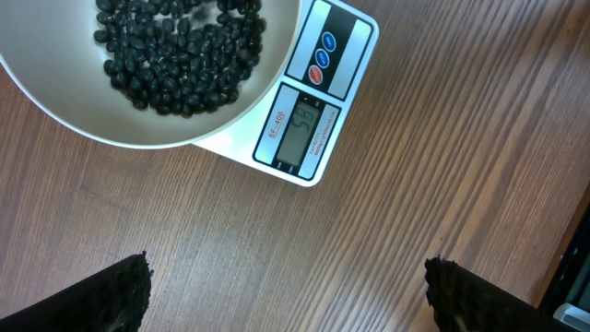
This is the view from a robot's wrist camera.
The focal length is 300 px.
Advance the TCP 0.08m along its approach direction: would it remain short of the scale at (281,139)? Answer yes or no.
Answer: yes
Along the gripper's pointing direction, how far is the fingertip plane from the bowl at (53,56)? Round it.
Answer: 5in
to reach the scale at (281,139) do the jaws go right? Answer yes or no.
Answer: no
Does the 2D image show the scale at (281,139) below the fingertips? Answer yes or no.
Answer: no
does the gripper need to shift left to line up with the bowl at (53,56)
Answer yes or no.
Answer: yes
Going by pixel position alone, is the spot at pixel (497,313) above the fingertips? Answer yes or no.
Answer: no
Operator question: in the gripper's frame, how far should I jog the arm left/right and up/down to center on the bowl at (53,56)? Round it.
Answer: 6in left, 2in up
